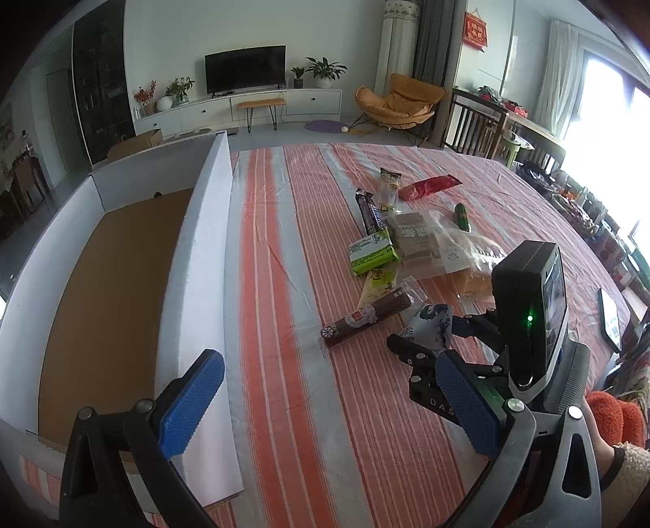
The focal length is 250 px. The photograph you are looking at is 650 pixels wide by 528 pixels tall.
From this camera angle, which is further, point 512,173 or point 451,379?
point 512,173

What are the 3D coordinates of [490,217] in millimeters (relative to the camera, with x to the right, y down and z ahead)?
(323, -124, 414)

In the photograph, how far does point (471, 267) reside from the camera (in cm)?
24.4

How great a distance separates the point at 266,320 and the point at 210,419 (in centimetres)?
12.6

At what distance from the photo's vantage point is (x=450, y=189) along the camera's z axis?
1.525 ft

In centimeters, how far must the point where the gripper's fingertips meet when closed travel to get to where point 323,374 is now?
9.5

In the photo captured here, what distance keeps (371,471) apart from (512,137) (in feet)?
7.43

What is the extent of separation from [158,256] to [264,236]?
154 mm

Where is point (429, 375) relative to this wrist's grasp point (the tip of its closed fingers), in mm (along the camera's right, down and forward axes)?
(73, 35, 31)

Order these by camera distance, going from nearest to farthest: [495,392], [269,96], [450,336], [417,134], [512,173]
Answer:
[495,392] < [450,336] < [512,173] < [269,96] < [417,134]

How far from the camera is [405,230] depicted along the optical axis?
0.29 meters

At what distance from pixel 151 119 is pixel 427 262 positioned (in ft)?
10.09

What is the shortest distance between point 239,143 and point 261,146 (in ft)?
0.88

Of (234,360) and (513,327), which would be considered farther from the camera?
(234,360)

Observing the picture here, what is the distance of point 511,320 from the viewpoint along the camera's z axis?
0.10 meters

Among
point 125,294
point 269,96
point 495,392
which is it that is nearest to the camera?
point 495,392

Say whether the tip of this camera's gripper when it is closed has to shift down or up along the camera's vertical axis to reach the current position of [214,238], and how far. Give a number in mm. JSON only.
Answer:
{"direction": "up", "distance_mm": 78}

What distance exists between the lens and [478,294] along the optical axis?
0.27 metres

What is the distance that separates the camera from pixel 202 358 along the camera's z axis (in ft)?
0.31

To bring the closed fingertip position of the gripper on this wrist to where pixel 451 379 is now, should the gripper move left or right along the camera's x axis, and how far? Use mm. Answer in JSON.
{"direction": "right", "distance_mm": 51}

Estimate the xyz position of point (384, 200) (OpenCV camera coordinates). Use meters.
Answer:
(0.088, -0.126, 0.379)

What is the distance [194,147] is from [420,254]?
393 millimetres

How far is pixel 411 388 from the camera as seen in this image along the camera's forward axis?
0.16m

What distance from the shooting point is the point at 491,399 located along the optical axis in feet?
0.21

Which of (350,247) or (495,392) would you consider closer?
(495,392)

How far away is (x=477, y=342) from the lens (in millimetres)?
237

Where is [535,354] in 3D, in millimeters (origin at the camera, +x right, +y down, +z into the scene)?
(103, 37, 88)
